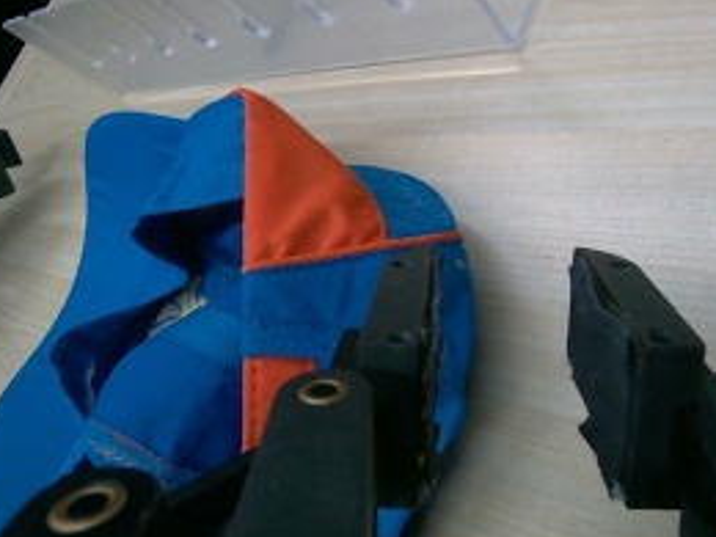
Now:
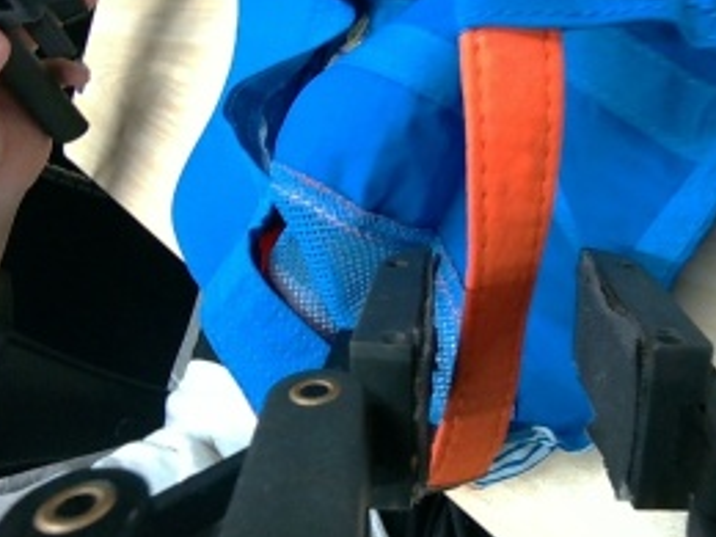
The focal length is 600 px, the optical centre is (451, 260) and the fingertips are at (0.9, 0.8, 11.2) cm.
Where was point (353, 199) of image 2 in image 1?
[162, 455]
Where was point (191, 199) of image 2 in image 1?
out of view
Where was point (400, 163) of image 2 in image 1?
[207, 424]
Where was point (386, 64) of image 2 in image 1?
[201, 342]
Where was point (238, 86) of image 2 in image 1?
[68, 333]
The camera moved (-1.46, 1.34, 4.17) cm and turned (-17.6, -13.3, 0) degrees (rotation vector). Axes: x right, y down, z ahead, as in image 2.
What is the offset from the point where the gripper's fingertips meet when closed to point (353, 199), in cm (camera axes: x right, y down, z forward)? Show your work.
Match in image 1: (162, 455)
Lens distortion: small
Corrected for the turn = (162, 455) rotated by (17.6, 13.3, 0) degrees = (329, 256)
Parallax in y = 256 - 199 = 57 px
Pixels from centre = 256 - 260 = -4 px
Depth = (focal length * move down - pixels from centre * move ahead) / parallax = (600 * 1.34 - (-4) * 4.17) / 57 = (804 - (-16.68)) / 57 = 820.68 / 57 = 14.4 cm
Right of the camera = (x - centre x) * depth / focal length = (353 - 451) * 14.4 / 600 = -2.4 cm
Down from the camera = (y - centre y) * depth / focal length = (199 - 260) * 14.4 / 600 = -1.5 cm
From the fingertips = (right, down, depth) - fingertips = (-2.4, -1.5, 14.4) - (0.9, 0.8, 11.2) = (-3.3, -2.3, 3.2) cm
Between the fingers? no
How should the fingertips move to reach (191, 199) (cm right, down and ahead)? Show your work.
Match in image 1: out of view, so can't triangulate
Depth by eye ~ 21.1 cm
Right of the camera = (x - centre x) * depth / focal length = (191 - 451) * 21.1 / 600 = -9.1 cm
Down from the camera = (y - centre y) * depth / focal length = (199 - 260) * 21.1 / 600 = -2.1 cm
From the fingertips = (right, down, depth) - fingertips = (-9.1, -2.1, 21.1) - (0.9, 0.8, 11.2) = (-10.0, -2.9, 9.9) cm
Between the fingers? no
